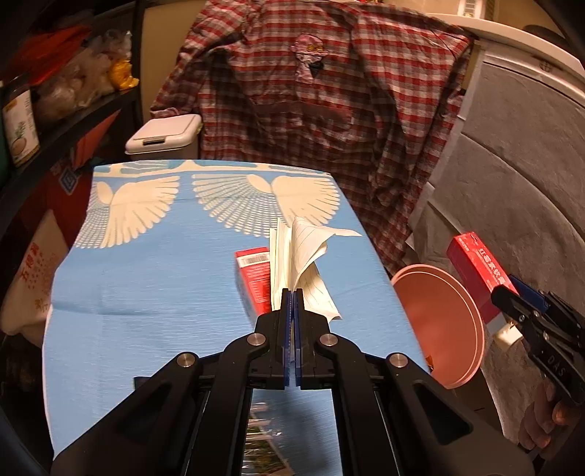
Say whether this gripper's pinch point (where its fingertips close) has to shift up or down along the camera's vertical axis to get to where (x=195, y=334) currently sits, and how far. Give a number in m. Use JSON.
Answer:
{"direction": "down", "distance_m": 0.065}

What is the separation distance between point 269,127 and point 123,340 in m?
0.657

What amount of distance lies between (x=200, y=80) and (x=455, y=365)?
0.971 metres

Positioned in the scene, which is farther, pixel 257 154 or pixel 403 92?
pixel 257 154

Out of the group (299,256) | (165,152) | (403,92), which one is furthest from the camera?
(165,152)

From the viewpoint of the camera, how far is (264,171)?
41.6 cm

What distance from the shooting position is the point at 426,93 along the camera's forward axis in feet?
1.165

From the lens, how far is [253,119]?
0.658 metres

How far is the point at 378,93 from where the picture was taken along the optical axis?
43.4cm

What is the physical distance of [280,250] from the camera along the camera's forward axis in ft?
0.511

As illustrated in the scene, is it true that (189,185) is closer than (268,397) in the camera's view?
No

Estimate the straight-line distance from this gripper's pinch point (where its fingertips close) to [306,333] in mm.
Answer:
47

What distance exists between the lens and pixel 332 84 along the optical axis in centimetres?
49.7

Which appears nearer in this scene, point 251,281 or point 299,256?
point 299,256

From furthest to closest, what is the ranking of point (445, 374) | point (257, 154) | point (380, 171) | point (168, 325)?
point (257, 154) > point (380, 171) > point (445, 374) > point (168, 325)

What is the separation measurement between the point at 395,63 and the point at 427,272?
476mm

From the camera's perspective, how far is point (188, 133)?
490mm

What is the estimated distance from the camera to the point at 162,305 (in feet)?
0.703

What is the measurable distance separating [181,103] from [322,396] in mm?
792

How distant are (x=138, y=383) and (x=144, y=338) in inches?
2.03

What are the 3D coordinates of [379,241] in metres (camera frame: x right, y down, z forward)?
(0.277, 0.008, 0.687)

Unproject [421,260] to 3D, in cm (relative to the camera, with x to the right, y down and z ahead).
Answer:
(32.4, 5.4, 49.9)

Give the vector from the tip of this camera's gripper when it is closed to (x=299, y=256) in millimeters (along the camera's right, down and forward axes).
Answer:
(4, -24, 3)

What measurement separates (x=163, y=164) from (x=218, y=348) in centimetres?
33.8

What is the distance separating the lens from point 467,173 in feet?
1.177

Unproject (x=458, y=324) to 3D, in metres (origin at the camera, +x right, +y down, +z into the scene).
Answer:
(0.355, 0.185, 0.361)

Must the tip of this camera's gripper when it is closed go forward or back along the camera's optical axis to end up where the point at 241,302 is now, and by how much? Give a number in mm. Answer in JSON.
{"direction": "forward", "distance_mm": 113}
